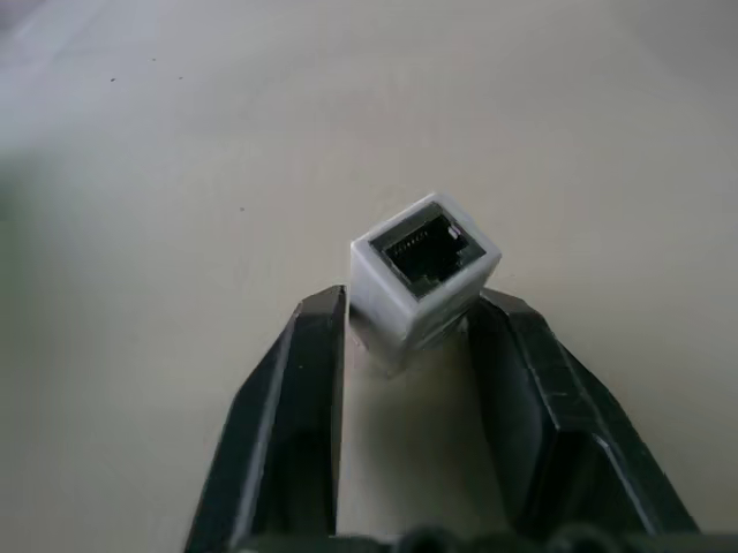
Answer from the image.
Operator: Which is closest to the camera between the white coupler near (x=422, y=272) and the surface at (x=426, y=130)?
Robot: That would be the white coupler near (x=422, y=272).
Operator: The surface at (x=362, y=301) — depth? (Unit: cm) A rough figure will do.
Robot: Looks like 9 cm.
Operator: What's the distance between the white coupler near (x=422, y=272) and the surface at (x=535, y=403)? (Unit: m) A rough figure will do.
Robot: About 0.03 m, straight-line.
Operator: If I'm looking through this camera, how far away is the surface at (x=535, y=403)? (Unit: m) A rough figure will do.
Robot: 0.07 m.
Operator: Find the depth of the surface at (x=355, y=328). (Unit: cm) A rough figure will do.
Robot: Somewhere near 11 cm.
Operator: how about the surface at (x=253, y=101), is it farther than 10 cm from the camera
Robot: Yep
